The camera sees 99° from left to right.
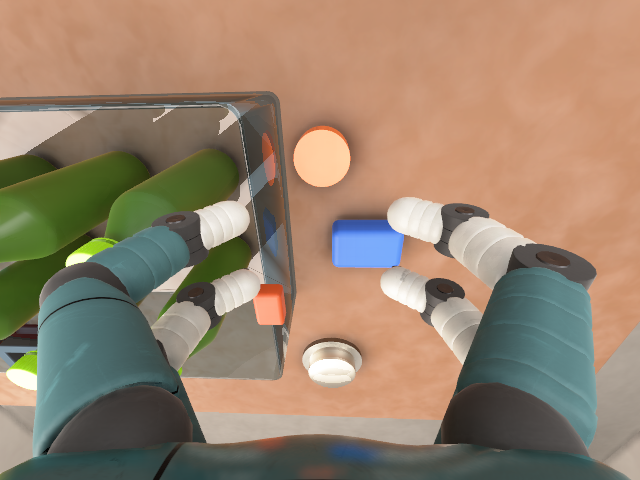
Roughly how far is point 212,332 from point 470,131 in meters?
0.31

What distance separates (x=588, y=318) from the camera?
56mm

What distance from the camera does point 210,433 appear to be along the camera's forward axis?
242.4 centimetres

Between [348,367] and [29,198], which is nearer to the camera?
[29,198]

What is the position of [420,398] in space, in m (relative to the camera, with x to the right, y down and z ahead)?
(0.190, 0.300, 0.516)

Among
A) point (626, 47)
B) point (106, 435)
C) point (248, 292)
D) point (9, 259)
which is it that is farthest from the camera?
point (626, 47)

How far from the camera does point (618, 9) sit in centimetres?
22.0

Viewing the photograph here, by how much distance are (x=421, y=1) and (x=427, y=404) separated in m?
0.61

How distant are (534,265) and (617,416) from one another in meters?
3.17

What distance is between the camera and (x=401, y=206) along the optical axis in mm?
111

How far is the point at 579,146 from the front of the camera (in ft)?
0.90

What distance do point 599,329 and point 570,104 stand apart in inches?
13.72

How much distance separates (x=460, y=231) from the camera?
0.305 feet

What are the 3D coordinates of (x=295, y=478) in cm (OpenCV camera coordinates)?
(-0.3, 2.5, 2.8)

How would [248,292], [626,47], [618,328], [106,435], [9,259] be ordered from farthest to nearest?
[618,328] → [626,47] → [9,259] → [248,292] → [106,435]

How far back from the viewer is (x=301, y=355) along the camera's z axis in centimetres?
46.5

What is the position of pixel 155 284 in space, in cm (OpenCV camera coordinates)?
(-5.2, 1.4, 8.7)

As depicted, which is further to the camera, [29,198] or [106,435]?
[29,198]

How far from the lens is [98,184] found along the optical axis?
0.786 ft

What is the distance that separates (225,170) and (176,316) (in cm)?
19.1

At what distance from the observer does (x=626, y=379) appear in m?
1.79

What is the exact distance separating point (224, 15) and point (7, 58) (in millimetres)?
215

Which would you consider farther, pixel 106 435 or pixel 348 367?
pixel 348 367
